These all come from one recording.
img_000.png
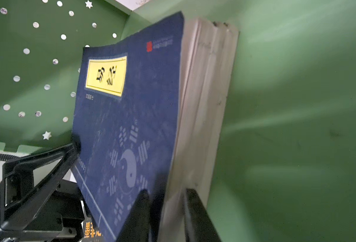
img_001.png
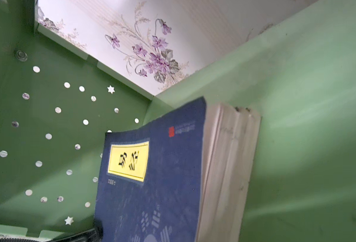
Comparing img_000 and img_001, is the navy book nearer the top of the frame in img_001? no
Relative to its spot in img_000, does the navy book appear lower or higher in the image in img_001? lower
